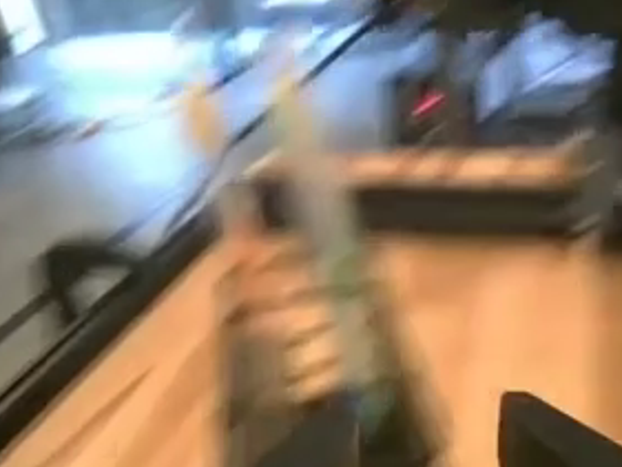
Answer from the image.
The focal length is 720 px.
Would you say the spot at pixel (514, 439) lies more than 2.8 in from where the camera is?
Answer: Yep
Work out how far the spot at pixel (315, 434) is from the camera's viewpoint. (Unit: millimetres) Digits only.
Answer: 87
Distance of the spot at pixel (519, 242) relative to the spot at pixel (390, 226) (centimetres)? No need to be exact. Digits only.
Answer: 10
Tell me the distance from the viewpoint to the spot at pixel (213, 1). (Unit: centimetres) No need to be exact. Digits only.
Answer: 399
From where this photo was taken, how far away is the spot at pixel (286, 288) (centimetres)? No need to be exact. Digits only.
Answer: 33
